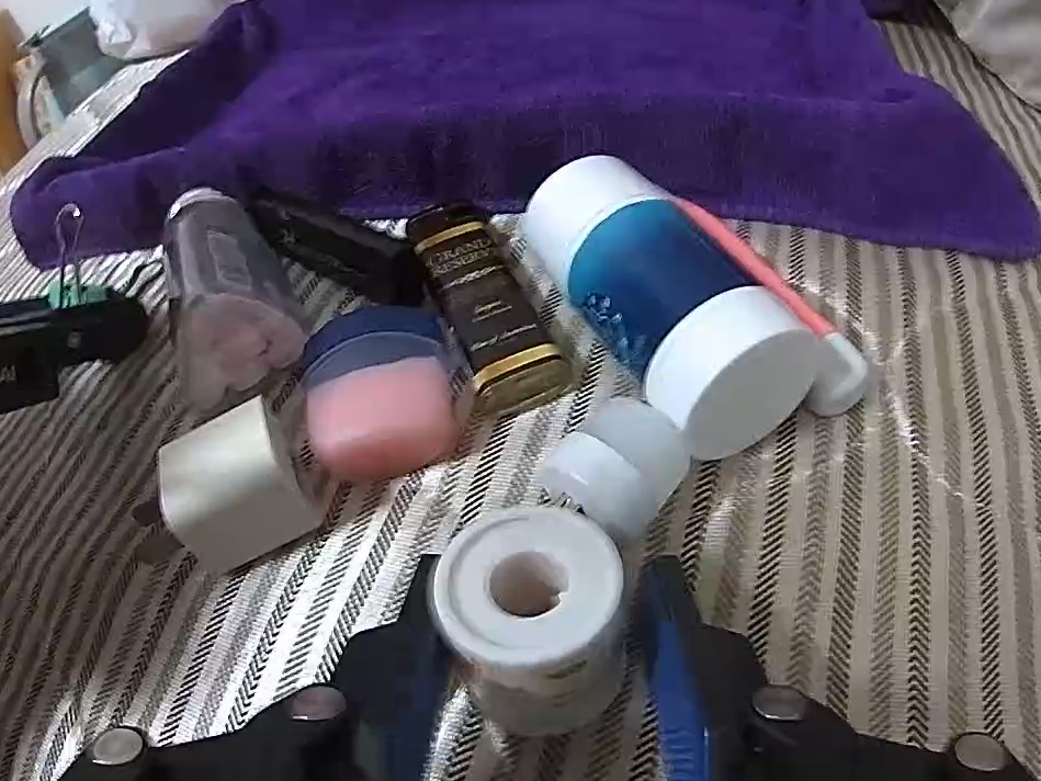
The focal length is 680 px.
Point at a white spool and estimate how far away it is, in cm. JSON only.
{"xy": [525, 589], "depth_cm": 10.4}
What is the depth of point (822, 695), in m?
0.11
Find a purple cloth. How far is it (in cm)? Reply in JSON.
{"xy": [727, 65], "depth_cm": 25.0}
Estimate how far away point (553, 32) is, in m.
0.29
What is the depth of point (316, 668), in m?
0.12
